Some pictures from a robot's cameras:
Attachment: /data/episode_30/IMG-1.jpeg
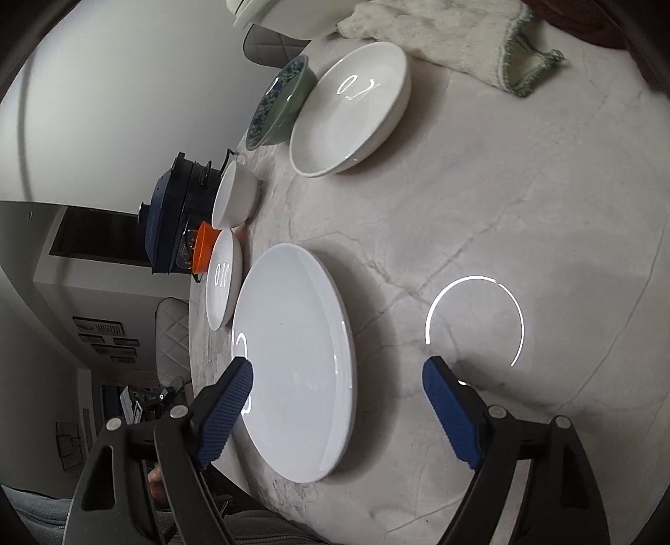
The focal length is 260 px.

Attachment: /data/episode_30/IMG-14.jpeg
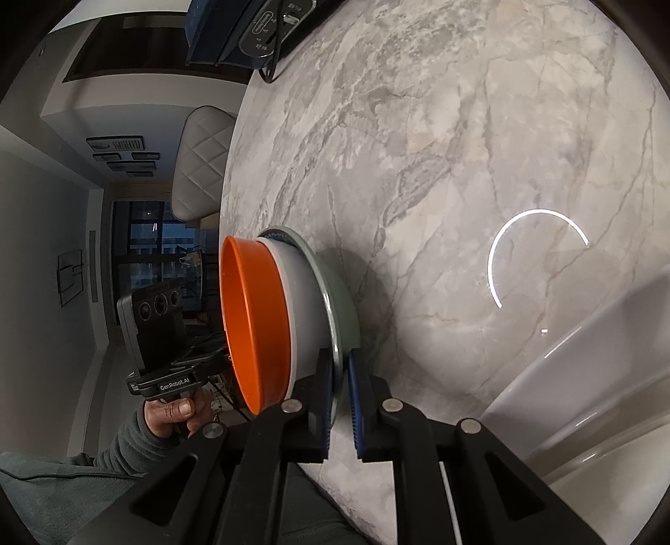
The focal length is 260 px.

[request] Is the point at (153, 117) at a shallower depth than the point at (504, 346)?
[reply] no
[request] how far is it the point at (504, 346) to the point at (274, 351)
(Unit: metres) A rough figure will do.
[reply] about 0.11 metres
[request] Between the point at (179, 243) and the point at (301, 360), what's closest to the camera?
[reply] the point at (301, 360)
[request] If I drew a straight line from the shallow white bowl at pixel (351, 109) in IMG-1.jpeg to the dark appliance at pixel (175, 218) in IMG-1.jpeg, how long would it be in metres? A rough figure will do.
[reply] about 0.49 metres
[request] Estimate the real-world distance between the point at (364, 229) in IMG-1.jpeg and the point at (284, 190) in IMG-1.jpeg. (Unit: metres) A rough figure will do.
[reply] about 0.17 metres
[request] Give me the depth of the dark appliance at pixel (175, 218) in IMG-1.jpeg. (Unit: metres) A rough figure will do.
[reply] about 0.50 metres
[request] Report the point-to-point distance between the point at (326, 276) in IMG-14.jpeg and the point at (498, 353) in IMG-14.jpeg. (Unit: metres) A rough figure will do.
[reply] about 0.09 metres
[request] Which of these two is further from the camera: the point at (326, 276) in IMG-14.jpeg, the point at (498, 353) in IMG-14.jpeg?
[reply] the point at (326, 276) in IMG-14.jpeg
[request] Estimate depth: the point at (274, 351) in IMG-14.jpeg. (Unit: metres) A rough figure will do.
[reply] about 0.12 metres
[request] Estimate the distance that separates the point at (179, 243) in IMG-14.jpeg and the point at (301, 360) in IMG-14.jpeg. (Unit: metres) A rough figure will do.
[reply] about 5.05 metres
